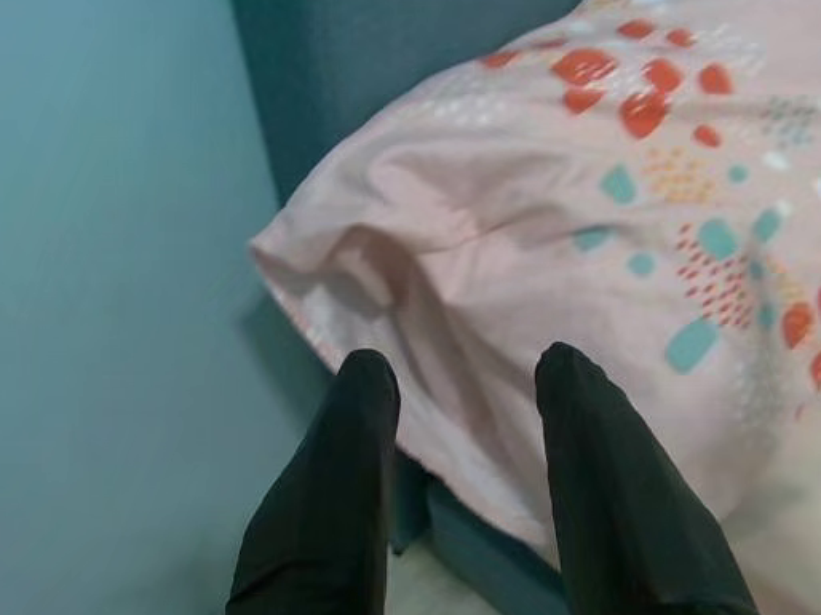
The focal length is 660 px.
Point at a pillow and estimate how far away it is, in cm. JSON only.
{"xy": [670, 186], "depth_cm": 40.6}
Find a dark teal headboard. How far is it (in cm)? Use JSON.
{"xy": [353, 3], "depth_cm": 38.6}
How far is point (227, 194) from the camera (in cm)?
48.4
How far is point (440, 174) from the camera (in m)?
0.39
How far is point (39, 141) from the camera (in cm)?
37.0
